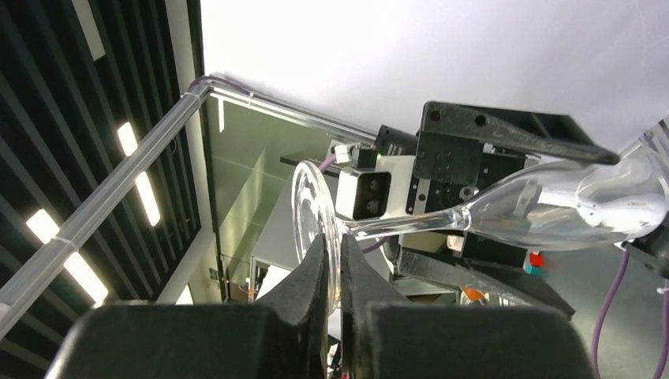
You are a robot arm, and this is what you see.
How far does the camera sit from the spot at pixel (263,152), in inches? 121 in
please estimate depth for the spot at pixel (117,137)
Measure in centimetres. 223 cm
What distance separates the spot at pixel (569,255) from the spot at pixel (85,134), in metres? 2.40 m
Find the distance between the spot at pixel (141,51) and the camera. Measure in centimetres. 221 cm
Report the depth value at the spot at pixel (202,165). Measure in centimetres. 334 cm
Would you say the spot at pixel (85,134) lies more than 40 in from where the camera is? yes
